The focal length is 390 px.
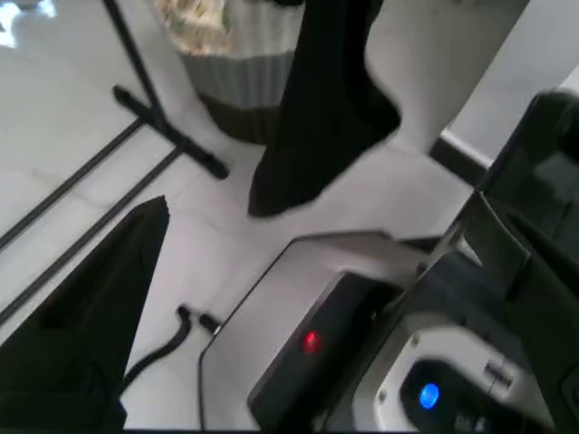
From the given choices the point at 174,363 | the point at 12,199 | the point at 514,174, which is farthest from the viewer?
the point at 12,199

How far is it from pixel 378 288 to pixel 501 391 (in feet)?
0.924

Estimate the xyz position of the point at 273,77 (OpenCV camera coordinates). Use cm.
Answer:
(-3.2, -27.7, 78.0)

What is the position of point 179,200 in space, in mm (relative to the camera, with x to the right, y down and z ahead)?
(-265, -39, 942)

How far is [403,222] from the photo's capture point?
3.051 feet

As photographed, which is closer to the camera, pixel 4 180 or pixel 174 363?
pixel 174 363

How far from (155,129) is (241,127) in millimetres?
246

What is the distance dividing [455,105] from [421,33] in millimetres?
279

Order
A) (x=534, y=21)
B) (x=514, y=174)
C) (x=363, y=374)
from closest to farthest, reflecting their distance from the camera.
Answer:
(x=363, y=374)
(x=514, y=174)
(x=534, y=21)

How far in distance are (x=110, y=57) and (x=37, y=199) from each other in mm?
471

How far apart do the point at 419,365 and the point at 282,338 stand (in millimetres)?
258

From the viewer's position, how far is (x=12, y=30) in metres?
1.154

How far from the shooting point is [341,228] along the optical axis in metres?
0.924

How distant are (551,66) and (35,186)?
112.6 centimetres

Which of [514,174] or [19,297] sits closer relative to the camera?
[514,174]

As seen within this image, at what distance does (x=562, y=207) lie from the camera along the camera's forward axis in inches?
16.20

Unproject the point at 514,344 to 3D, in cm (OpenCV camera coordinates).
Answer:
(21.2, 12.0, 36.6)

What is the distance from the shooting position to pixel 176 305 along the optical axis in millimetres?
841

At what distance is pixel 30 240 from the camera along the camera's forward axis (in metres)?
0.888

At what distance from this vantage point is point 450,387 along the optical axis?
35.8 centimetres

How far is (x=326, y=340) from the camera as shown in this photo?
0.584 m

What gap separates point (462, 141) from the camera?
35.20 inches

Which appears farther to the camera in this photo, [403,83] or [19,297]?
[403,83]
